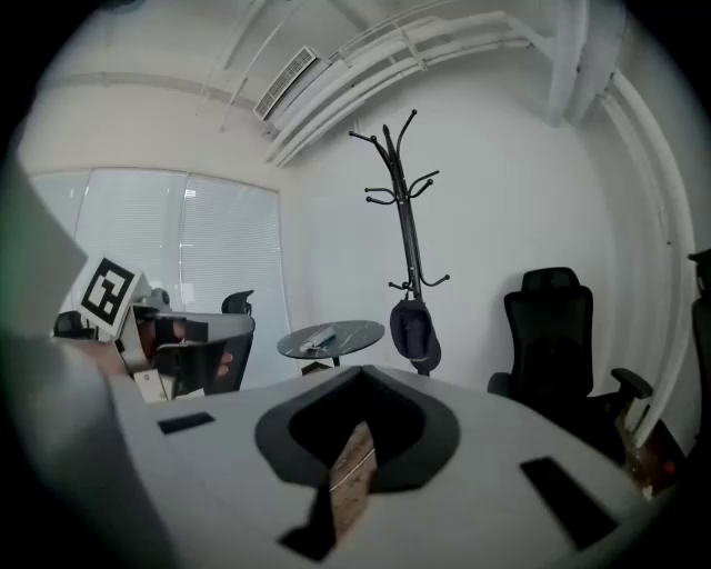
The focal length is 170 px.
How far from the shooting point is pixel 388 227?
133.1 cm

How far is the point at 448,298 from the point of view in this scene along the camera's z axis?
108.0 centimetres

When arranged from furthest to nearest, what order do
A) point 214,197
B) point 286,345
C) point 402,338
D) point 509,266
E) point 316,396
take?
point 214,197 → point 286,345 → point 509,266 → point 402,338 → point 316,396

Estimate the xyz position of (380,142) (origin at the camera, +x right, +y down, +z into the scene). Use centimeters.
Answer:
(20.4, -129.6, 129.1)

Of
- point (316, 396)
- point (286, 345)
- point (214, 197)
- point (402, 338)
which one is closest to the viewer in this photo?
point (316, 396)

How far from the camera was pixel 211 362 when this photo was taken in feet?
0.450

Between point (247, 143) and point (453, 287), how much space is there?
2781mm

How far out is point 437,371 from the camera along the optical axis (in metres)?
1.130

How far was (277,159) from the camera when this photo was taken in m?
1.750

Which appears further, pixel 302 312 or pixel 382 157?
pixel 302 312

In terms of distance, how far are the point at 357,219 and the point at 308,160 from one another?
1342 mm

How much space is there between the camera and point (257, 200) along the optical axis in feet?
5.535

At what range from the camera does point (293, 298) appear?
1.939 m

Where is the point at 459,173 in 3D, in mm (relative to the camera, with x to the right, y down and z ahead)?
(698, -748, 940)

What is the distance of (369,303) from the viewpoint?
148.6 cm

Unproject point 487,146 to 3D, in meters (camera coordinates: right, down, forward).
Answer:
(0.878, -0.929, 0.783)

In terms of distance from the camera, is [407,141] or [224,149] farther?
[224,149]

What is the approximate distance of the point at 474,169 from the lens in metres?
0.871

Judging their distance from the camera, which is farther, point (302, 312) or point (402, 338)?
point (302, 312)

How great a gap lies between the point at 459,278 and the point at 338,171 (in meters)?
1.601

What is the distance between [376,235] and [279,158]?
167.8 centimetres

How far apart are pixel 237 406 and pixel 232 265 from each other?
1.915 metres

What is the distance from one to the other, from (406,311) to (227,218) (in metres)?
1.959
